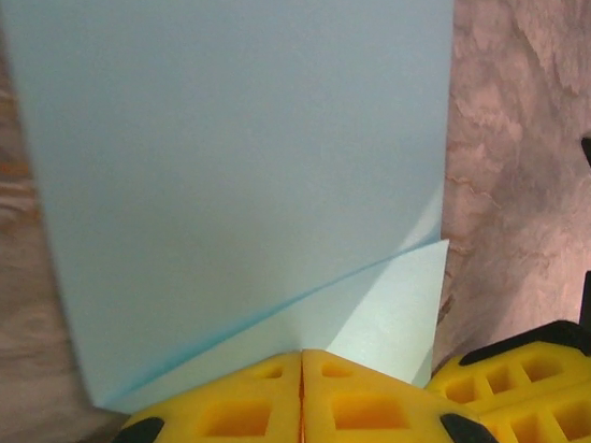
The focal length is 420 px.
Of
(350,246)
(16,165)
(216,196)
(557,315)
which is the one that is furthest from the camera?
(557,315)

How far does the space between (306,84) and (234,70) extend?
0.055ft

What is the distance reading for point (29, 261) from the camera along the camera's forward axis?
0.182 ft

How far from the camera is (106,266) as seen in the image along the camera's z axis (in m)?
0.06

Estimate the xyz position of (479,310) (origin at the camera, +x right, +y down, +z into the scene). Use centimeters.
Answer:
(7.0, 3.3, 16.0)

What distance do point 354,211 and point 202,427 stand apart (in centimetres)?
5.5

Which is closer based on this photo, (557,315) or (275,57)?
(275,57)

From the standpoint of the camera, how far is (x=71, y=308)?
0.06 metres

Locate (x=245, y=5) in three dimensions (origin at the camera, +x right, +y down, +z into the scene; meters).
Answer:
(-0.008, -0.036, 0.070)

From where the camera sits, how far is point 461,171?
130 mm

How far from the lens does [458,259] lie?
0.14 meters

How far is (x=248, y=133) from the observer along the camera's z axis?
75 millimetres

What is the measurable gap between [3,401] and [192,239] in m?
0.03

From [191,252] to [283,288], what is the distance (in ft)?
0.08

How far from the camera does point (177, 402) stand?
6.8 centimetres

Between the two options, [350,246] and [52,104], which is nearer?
[52,104]

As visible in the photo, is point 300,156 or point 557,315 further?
point 557,315

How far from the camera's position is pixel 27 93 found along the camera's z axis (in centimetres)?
5.2

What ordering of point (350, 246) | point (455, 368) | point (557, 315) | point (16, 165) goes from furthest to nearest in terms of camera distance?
point (557, 315) → point (455, 368) → point (350, 246) → point (16, 165)

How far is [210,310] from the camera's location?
77mm

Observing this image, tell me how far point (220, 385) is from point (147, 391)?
0.01 metres

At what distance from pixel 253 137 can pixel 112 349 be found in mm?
42

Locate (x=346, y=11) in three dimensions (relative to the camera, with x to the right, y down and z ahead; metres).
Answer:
(0.010, -0.043, 0.085)
